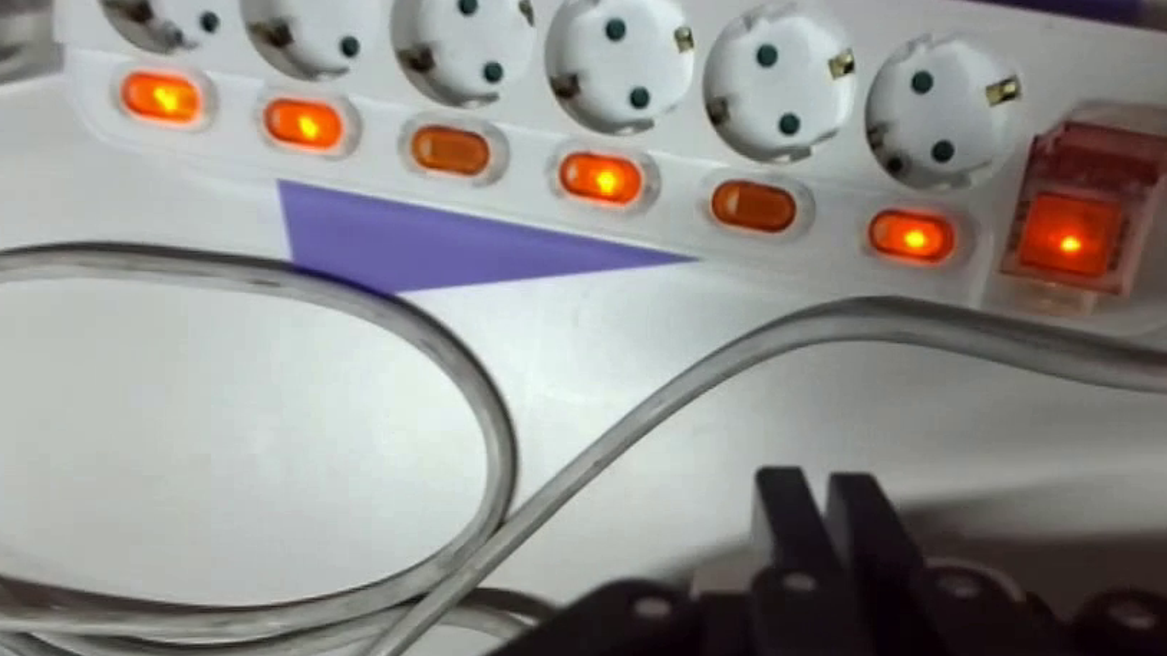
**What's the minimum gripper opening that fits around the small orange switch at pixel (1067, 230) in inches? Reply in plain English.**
From the image, the width of the small orange switch at pixel (1067, 230) is estimated at 1.0 inches.

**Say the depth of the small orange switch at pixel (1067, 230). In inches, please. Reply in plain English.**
Along the camera's viewing axis, the small orange switch at pixel (1067, 230) is 10.7 inches out.

